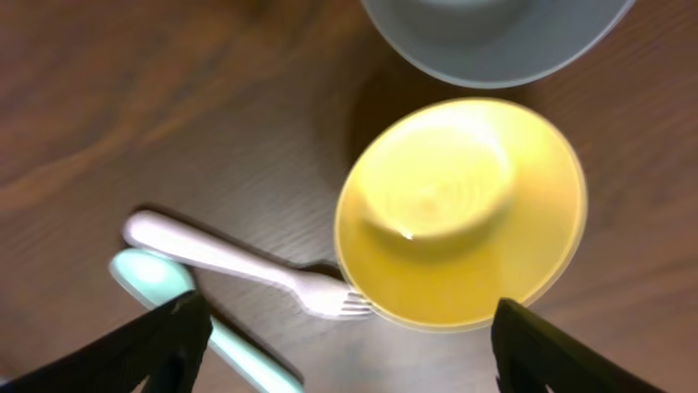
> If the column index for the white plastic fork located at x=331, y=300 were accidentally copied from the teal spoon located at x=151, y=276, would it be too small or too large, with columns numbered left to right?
too small
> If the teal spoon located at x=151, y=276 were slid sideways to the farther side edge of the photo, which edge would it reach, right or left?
right
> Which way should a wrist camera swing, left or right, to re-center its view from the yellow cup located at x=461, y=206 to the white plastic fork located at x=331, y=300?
left
